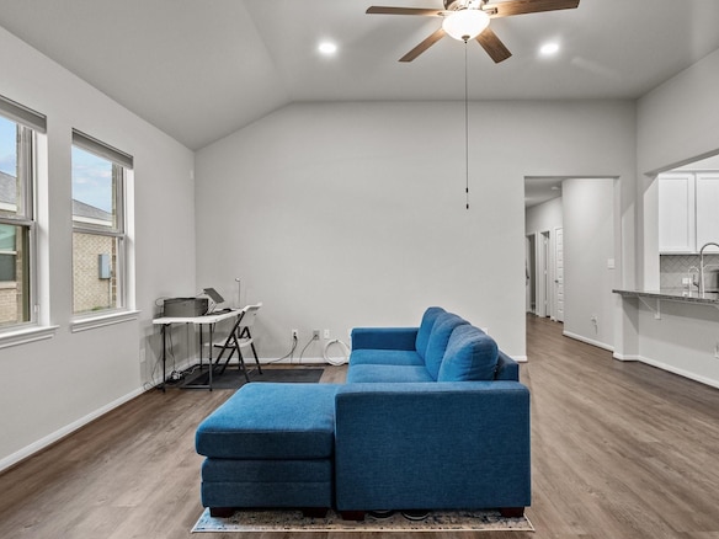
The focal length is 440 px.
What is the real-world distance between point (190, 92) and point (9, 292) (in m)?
2.36

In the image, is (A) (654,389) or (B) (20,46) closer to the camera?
(B) (20,46)

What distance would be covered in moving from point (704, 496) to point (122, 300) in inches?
178

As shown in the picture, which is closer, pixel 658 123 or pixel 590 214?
pixel 658 123

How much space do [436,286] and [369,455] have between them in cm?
359

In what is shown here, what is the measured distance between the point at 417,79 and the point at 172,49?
2422 millimetres

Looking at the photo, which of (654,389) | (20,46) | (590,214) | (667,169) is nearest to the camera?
(20,46)

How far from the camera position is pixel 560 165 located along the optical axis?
5.31 meters

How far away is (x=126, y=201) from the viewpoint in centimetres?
423

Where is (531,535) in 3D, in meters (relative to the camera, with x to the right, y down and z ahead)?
(0.75, 1.16, 1.88)

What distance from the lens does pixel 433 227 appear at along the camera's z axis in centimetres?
538

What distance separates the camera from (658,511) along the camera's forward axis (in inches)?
80.7

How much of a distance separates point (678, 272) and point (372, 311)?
3865 millimetres

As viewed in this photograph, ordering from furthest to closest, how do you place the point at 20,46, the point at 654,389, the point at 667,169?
the point at 667,169 → the point at 654,389 → the point at 20,46

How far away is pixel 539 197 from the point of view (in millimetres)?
9615

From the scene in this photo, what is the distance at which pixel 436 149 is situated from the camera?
539cm

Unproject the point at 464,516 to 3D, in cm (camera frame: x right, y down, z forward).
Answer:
(49, 115, 202)

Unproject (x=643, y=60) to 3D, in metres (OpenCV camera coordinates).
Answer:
(2.77, -2.04, 4.26)

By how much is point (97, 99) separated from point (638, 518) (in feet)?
15.0

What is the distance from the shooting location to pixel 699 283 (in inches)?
194

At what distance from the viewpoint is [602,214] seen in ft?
20.1

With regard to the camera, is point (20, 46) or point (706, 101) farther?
point (706, 101)

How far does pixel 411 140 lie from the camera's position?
17.7ft
